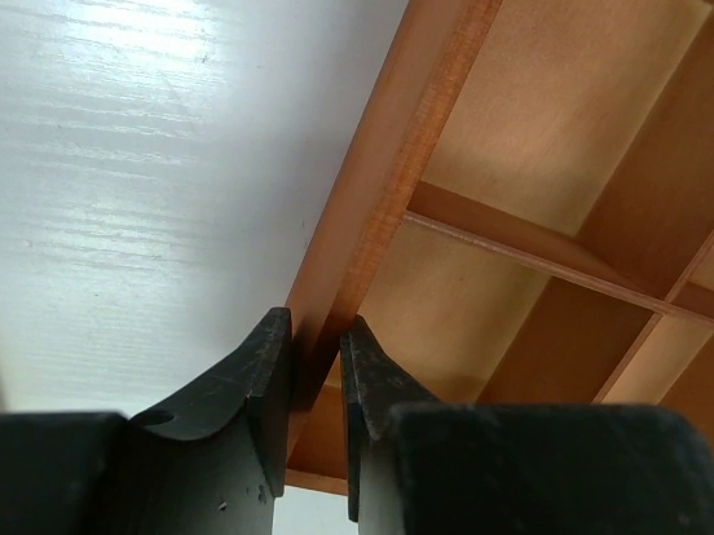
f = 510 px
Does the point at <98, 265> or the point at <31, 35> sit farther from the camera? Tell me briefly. My answer is the point at <98, 265>.
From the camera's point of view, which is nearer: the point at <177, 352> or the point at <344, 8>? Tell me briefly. The point at <344, 8>.
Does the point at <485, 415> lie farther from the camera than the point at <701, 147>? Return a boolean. false
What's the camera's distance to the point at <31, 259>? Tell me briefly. The depth is 157 mm.
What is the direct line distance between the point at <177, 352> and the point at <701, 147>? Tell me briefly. Best guess: 180 mm.
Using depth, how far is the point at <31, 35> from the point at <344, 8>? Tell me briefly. Around 86 mm, point to point.
